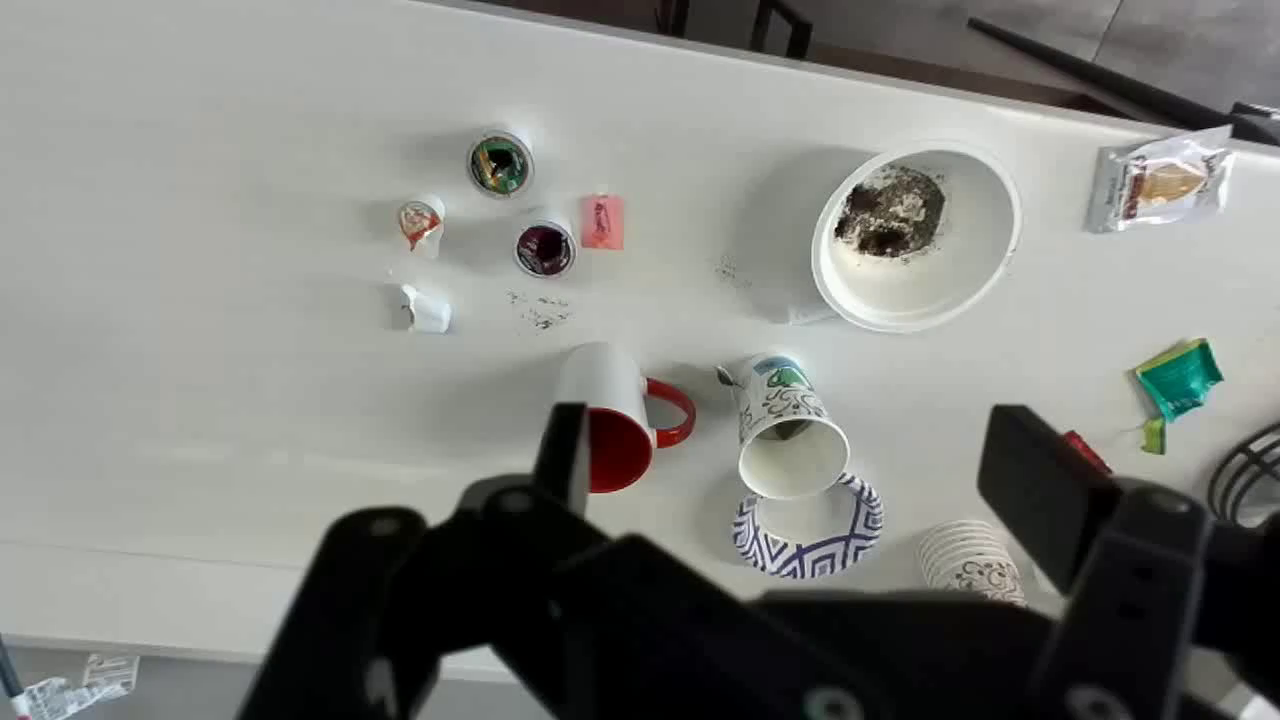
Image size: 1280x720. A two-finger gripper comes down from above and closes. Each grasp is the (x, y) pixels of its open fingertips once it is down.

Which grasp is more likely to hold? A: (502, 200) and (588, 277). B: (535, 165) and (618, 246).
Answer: A

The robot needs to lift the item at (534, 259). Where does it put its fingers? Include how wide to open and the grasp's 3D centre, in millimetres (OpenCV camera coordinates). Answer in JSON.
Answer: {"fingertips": [[505, 226], [588, 248]], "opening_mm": 64, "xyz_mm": [-73, -95, 551]}

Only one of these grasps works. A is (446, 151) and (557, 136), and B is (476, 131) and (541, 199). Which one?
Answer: A

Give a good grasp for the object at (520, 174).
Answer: [[469, 184], [551, 147]]

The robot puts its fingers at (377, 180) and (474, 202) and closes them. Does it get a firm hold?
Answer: No

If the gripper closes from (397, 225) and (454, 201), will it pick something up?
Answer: Yes

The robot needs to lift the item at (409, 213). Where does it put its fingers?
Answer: [[390, 200], [456, 248]]

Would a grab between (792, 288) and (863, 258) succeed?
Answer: Yes

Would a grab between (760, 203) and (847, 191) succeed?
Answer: No

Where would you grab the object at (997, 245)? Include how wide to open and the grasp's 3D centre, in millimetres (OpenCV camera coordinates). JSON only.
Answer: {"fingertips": [[939, 245], [1020, 246]], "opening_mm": 64, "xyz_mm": [262, -92, 574]}

